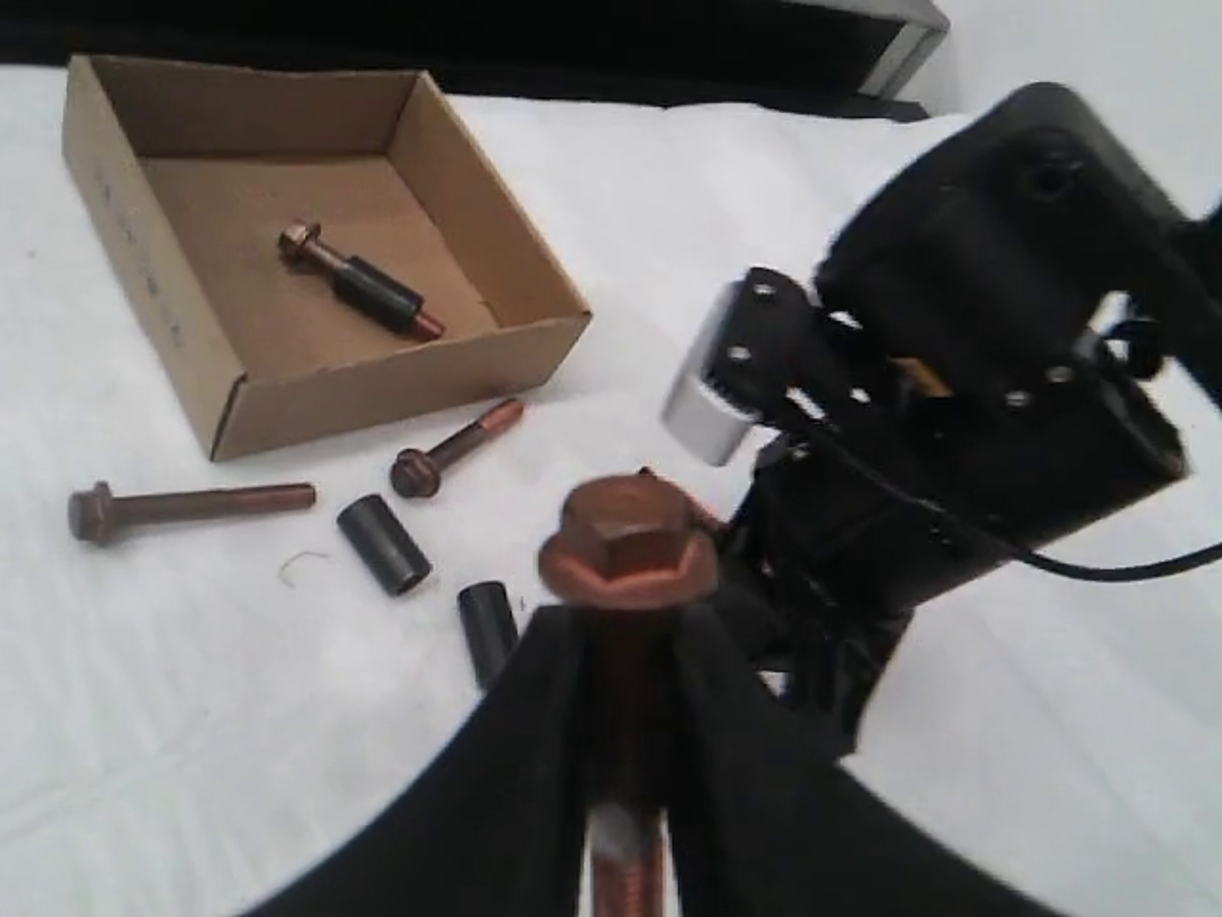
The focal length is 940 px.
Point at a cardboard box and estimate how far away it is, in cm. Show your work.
Position in the image: (193, 157)
Edges: (115, 267), (497, 178)
Span in pixels = √((497 − 115)² + (267 − 178)²) = 392 px
Real span ≈ 15.5 cm
Distance from the camera = focal length × real span ÷ span in pixels = 940 × 15.5 ÷ 392 = 37.2 cm
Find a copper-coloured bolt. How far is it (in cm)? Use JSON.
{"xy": [392, 304], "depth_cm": 38.6}
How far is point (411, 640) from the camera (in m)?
0.32
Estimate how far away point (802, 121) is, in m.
0.71
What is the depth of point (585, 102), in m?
0.59
